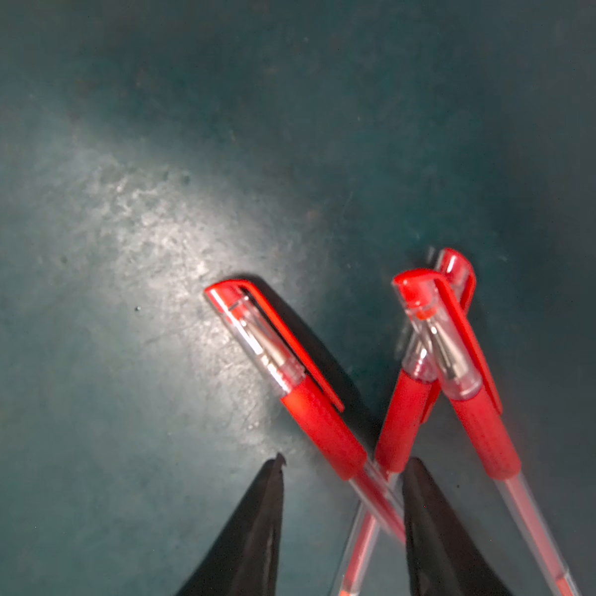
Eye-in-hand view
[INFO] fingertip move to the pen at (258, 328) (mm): 24 left; 34 up; 23 forward
